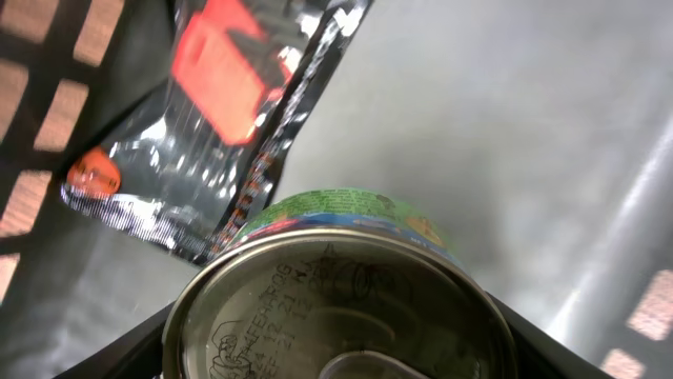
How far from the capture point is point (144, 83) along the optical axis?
13.6cm

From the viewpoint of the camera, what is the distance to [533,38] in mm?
143

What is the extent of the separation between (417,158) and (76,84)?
0.132 m

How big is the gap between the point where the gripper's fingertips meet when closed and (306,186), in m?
0.063

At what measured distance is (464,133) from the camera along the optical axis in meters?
0.147

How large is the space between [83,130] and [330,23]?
4.13 inches

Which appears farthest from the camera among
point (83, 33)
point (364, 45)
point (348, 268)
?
point (364, 45)

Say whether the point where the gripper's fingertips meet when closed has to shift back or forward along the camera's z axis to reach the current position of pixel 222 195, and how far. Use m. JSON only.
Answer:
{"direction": "forward", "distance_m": 0.040}

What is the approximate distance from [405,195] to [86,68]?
131 millimetres

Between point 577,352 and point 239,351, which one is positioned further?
point 577,352

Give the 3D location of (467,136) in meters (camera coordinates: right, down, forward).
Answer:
(0.056, -0.023, 0.147)

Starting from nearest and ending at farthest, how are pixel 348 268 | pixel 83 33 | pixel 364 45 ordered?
pixel 348 268, pixel 83 33, pixel 364 45

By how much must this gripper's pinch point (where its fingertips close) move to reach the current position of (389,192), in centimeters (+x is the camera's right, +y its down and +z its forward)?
(2.4, -3.3, 5.3)

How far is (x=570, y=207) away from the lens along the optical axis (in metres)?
0.149

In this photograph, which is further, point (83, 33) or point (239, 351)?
point (83, 33)

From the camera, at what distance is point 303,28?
0.445 feet

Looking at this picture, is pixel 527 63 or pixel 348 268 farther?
pixel 527 63

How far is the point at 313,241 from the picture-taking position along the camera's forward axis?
2.53 inches

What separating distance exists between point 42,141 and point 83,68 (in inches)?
1.14

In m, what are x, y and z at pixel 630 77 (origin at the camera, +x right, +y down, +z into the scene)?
(0.125, -0.048, 0.144)

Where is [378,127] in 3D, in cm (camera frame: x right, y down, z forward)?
(1.8, -2.7, 14.6)

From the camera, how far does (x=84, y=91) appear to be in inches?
4.85

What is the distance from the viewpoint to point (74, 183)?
0.408 feet

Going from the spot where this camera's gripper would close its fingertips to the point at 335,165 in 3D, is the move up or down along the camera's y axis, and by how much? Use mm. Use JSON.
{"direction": "up", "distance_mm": 44}

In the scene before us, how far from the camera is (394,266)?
6.4cm

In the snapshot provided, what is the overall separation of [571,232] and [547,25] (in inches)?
3.53

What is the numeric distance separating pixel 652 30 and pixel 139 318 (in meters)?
0.254
